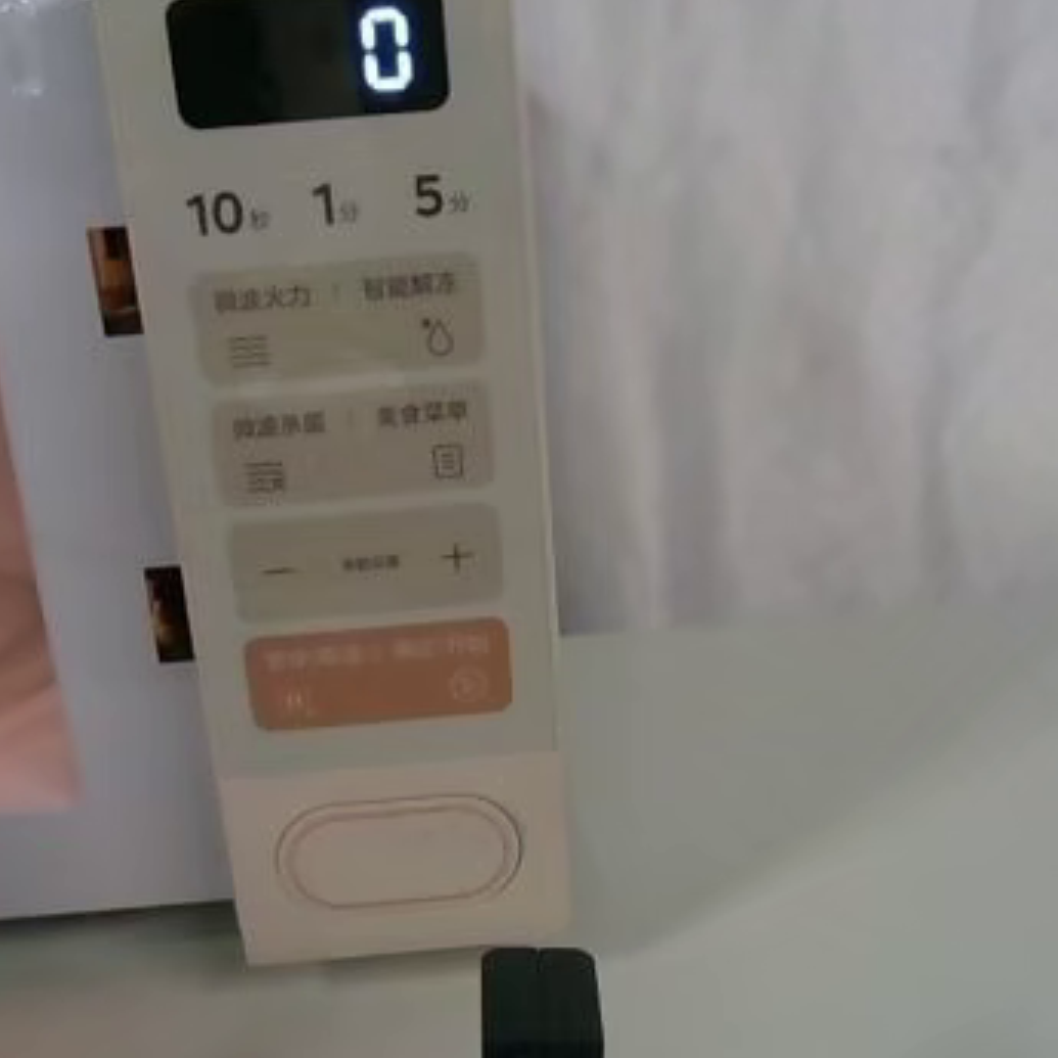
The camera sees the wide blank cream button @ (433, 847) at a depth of 284 mm.
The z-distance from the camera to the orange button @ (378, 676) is 269 mm.
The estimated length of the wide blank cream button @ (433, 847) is 57 mm.
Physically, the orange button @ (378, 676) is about 57 mm in length.
